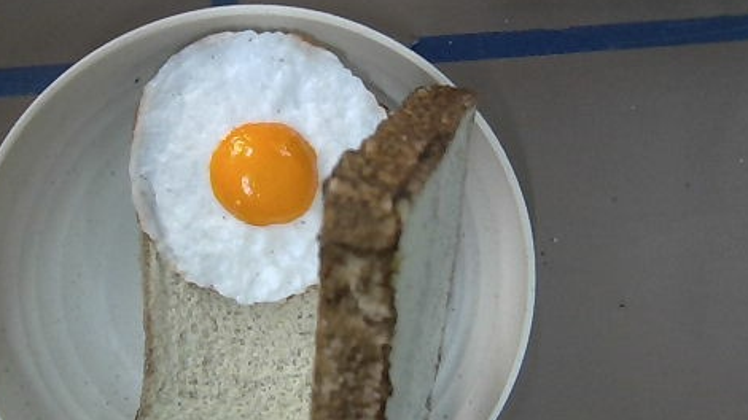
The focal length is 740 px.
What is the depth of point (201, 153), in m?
0.244
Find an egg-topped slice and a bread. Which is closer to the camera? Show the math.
Egg-topped slice: at (250, 115), depth ~ 24.5 cm
Bread: at (395, 191), depth ~ 16.0 cm
Compare the depths: 16.0 < 24.5
Answer: bread
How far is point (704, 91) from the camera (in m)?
0.293
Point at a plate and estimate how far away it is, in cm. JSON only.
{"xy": [51, 279], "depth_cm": 26.4}
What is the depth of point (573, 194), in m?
0.294
